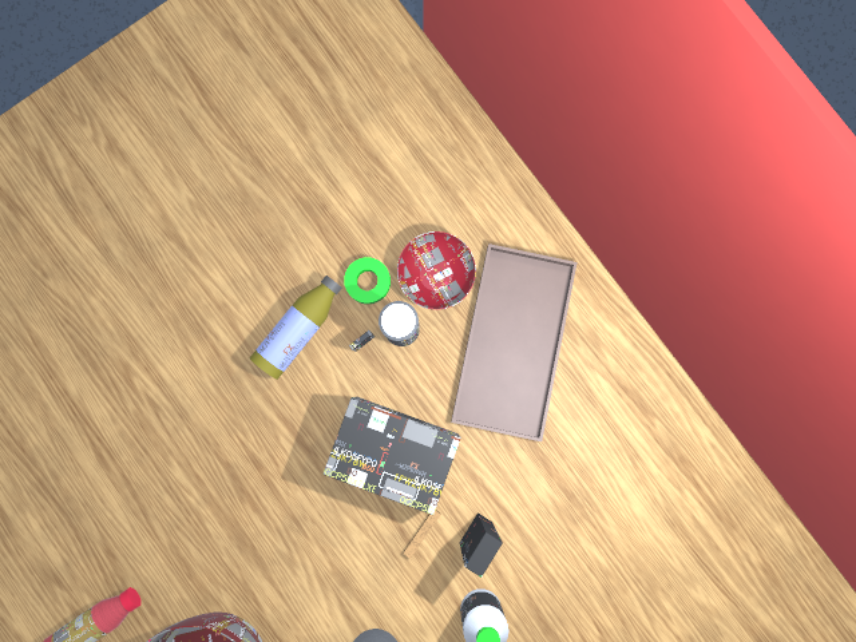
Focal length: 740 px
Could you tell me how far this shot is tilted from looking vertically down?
Approximately 5°
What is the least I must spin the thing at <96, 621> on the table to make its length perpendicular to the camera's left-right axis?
Approximately 55°
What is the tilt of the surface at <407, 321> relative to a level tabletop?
Approximately 1°
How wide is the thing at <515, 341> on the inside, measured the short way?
Approximately 12 cm
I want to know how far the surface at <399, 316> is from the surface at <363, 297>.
Approximately 13 cm
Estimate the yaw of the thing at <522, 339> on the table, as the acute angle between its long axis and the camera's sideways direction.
Approximately 78°
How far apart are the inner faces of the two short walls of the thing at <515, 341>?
Approximately 26 cm
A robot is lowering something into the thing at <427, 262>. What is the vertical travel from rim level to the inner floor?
Approximately 4 cm
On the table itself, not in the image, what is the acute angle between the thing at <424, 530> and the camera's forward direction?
Approximately 35°
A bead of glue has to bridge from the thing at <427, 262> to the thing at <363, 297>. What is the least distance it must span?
Approximately 2 cm
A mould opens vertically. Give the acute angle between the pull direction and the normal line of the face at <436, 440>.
Approximately 0°
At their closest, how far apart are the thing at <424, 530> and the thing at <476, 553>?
Approximately 5 cm
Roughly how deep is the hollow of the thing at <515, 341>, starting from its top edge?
Approximately 2 cm
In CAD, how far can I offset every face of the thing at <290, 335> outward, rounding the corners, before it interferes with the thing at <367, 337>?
Approximately 5 cm
